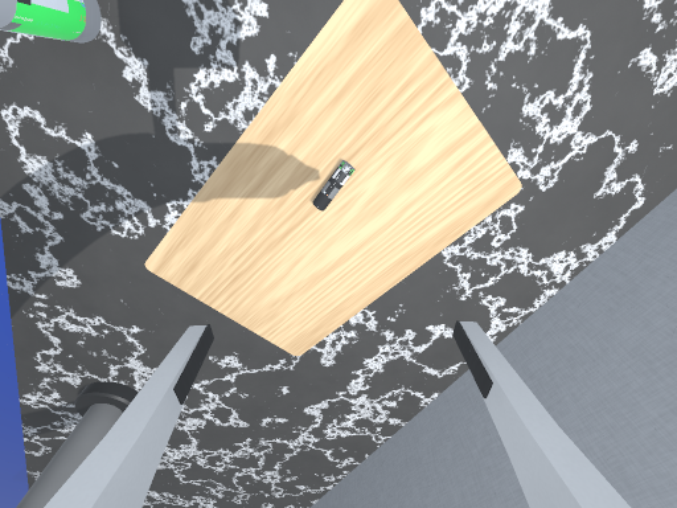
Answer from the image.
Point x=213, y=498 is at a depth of 65.0 centimeters.
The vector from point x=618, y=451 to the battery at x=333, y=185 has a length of 53.4 centimeters.
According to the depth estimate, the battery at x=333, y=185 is 25.9 centimeters from the camera.
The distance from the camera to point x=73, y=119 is 23.9 centimeters.
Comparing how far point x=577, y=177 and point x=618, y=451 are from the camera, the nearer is point x=577, y=177.
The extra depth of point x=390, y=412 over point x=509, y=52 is 26.1 centimeters.
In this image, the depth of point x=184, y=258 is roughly 31.2 centimeters.
